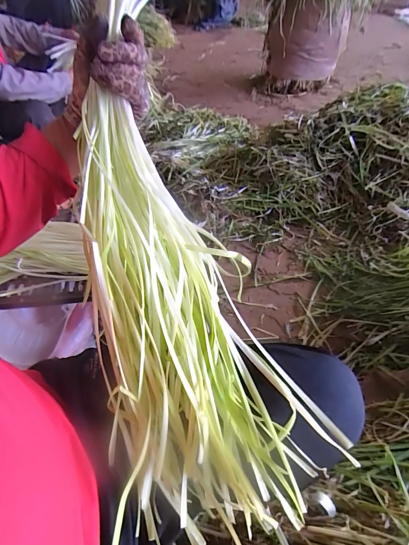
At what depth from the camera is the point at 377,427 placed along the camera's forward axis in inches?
25.11

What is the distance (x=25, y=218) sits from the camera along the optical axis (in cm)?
37.4

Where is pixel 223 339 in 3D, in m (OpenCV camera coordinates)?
(0.017, 0.068, 0.311)

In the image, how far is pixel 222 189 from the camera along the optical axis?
1.298 m

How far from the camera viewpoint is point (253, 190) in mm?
1363

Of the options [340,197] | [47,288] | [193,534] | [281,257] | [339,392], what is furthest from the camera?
[340,197]

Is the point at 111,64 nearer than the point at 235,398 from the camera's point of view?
No

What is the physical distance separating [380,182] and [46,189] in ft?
4.253

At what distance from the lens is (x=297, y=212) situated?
1.301 metres

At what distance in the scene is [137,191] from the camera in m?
0.356

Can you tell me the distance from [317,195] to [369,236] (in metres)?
0.256

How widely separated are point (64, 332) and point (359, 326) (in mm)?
819

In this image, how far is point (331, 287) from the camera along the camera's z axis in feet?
3.467

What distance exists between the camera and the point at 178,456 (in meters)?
0.270

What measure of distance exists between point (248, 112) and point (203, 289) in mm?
2329

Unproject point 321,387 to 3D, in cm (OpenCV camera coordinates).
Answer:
(10.7, 10.9, 29.5)

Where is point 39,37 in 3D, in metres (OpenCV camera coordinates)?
(-0.795, -1.111, 1.495)

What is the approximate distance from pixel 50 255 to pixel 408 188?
1.305 meters

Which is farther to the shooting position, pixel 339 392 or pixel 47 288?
pixel 47 288

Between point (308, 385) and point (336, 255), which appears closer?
point (308, 385)

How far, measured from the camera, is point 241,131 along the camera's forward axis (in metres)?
1.882

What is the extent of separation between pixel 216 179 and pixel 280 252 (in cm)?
46.0

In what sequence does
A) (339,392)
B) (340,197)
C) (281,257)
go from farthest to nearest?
(340,197) > (281,257) > (339,392)
